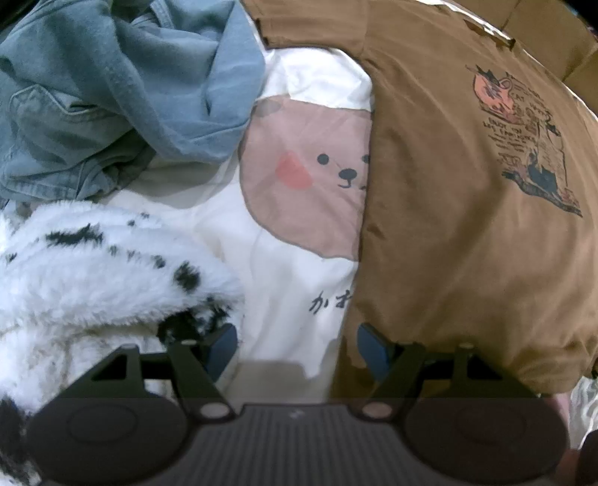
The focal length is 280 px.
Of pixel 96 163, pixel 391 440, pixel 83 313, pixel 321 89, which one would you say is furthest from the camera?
pixel 321 89

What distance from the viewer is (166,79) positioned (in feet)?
0.581

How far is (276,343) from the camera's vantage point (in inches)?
7.64

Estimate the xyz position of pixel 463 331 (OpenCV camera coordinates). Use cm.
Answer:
(13.9, 5.9, 19.7)

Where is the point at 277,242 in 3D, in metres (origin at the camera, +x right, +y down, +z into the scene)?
(-0.014, -0.013, 0.207)

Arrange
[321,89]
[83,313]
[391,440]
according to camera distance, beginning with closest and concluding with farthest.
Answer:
[391,440], [83,313], [321,89]

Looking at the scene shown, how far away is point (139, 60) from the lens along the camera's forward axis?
5.56 inches

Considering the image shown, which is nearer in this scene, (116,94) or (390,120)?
(116,94)

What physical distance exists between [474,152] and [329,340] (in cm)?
23.9

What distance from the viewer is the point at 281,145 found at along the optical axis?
0.746 feet

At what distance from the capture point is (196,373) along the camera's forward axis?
7.5 centimetres

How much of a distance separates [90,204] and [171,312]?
12.7 centimetres

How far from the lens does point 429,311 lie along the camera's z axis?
0.201 meters

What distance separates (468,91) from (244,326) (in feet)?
1.205

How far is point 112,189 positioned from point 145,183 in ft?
0.110

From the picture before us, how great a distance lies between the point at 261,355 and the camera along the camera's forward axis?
0.192m

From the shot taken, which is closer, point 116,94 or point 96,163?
point 116,94

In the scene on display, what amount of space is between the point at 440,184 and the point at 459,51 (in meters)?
0.262

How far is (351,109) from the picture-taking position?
248 mm

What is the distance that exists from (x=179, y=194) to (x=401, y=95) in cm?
24.2

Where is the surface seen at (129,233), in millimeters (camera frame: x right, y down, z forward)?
(-105, -17, 155)

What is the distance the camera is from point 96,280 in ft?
0.379
